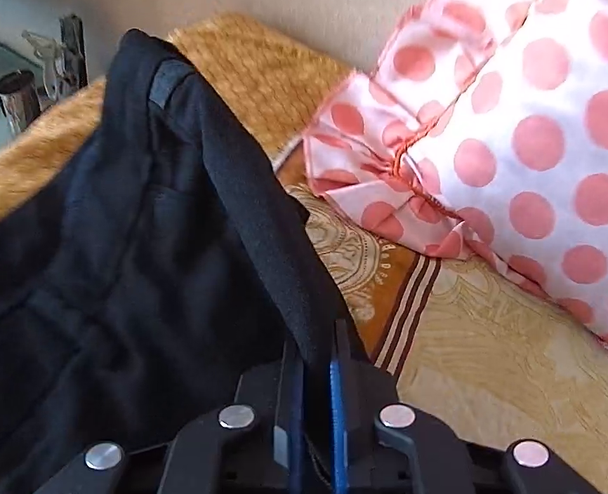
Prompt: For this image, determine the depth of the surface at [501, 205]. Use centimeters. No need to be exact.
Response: 22 centimeters

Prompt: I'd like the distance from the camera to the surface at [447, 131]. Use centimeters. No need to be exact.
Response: 23 centimeters

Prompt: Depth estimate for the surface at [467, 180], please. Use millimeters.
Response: 225 millimeters

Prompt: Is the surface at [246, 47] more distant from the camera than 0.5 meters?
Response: nope

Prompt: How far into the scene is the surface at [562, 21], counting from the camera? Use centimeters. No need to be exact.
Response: 16 centimeters

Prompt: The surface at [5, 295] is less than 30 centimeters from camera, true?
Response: yep

